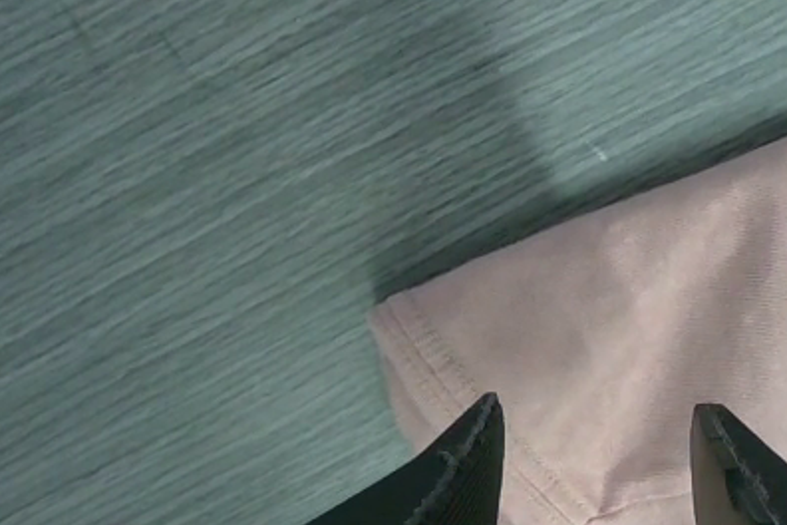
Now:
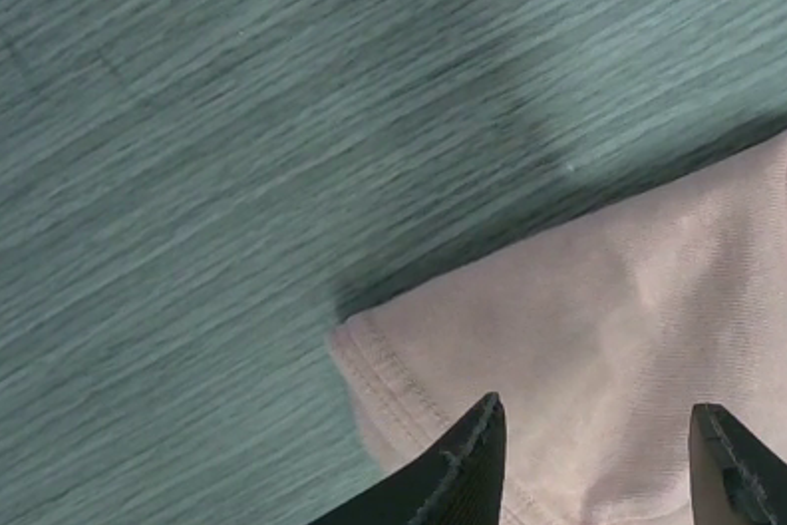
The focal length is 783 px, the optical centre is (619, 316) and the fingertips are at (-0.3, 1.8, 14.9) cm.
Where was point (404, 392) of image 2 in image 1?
[443, 368]
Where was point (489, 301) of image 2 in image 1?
[527, 282]
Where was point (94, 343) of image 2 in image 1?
[136, 319]
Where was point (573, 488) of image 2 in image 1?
[597, 467]
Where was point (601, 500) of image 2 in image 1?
[623, 479]
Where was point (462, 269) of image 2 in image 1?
[499, 252]
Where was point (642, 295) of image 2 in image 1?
[671, 278]
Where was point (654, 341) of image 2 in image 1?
[681, 323]
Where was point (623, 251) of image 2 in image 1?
[654, 236]
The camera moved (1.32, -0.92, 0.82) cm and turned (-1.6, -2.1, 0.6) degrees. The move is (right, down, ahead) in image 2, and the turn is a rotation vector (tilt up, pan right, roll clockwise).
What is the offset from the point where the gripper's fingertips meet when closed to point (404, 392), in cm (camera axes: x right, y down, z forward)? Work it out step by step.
In image 1: (443, 368)
Lens distortion: small
Corrected for the turn = (443, 368) rotated by (1.6, 2.1, -0.6) degrees = (474, 347)
Disparity in x = 474 - 404 = 70 px
Pixels from centre = 474 - 619 = -145 px
Depth = (focal length * move right - pixels from centre * move ahead) / disparity = (783 * 1.32 - (-145) * 0.82) / 70 = (1033.56 - (-118.9)) / 70 = 1152.46 / 70 = 16.5 cm
Right of the camera = (x - centre x) * depth / focal length = (404 - 619) * 16.5 / 783 = -4.5 cm
Down from the camera = (y - centre y) * depth / focal length = (392 - 316) * 16.5 / 783 = 1.6 cm
From the fingertips = (right, down, depth) - fingertips = (-4.5, 1.6, 16.5) - (-0.3, 1.8, 14.9) = (-4.2, -0.2, 1.6) cm
Between the fingers? maybe
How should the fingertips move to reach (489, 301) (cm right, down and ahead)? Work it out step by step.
In image 1: (527, 282)
Lens distortion: small
Corrected for the turn = (527, 282) rotated by (1.6, 2.1, -0.6) degrees = (555, 261)
Disparity in x = 555 - 489 = 66 px
Pixels from centre = 555 - 619 = -64 px
Depth = (focal length * move right - pixels from centre * move ahead) / disparity = (783 * 1.32 - (-64) * 0.82) / 66 = (1033.56 - (-52.48)) / 66 = 1086.04 / 66 = 16.5 cm
Right of the camera = (x - centre x) * depth / focal length = (489 - 619) * 16.5 / 783 = -2.7 cm
Down from the camera = (y - centre y) * depth / focal length = (301 - 316) * 16.5 / 783 = -0.3 cm
From the fingertips = (right, down, depth) - fingertips = (-2.7, -0.3, 16.5) - (-0.3, 1.8, 14.9) = (-2.4, -2.1, 1.6) cm
Between the fingers? no
